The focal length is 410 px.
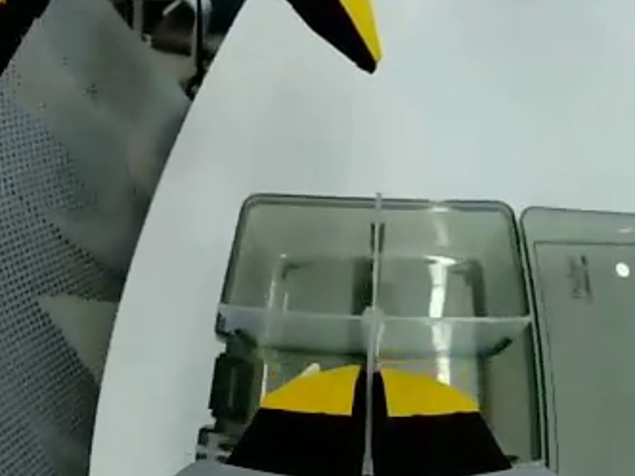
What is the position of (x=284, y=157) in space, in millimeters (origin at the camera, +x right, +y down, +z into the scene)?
(-21, -48, 242)

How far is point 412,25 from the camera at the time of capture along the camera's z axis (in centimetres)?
30.4

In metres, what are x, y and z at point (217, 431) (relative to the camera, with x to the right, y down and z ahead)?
(-0.037, 0.069, 0.129)

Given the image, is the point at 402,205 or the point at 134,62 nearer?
the point at 402,205

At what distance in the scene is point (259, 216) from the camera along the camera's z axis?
0.562 feet

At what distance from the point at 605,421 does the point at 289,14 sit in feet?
1.249

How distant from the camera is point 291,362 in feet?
0.587

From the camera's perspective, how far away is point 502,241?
0.525 ft

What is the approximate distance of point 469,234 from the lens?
16.9 cm

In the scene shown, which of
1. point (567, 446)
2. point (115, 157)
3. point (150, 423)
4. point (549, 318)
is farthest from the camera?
point (115, 157)

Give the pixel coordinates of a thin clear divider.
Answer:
(372, 280)

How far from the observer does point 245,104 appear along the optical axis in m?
0.271

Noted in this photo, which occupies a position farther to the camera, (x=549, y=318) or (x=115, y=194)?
(x=115, y=194)

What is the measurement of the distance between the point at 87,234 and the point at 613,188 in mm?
328

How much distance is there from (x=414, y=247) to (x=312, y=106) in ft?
0.426

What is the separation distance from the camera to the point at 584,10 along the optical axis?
0.312 metres

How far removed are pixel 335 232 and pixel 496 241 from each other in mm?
72

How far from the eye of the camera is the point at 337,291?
0.634 feet
